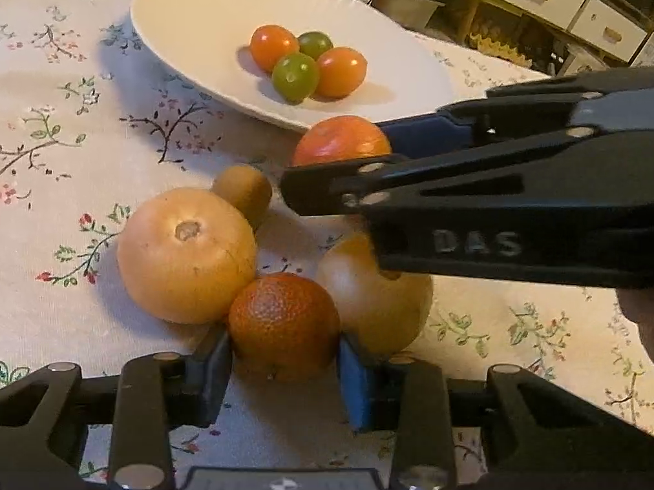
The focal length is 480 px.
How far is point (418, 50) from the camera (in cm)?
33.1
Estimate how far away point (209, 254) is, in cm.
16.0
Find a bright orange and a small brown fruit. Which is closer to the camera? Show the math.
Bright orange: at (340, 140), depth ≈ 17.4 cm
Small brown fruit: at (243, 189), depth ≈ 20.6 cm
Depths: 17.4 < 20.6
Closer to the camera: bright orange
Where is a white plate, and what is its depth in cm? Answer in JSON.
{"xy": [194, 11], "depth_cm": 29.7}
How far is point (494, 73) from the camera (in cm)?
45.7
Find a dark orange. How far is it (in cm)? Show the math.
Position in the image: (284, 326)
Endpoints: (228, 326), (340, 326)
Span in the image = 340 − 228 = 112 px
True span ≈ 3.5 cm
Distance from the camera = focal length × true span / span in the image = 480 × 3.5 / 112 = 15.0 cm
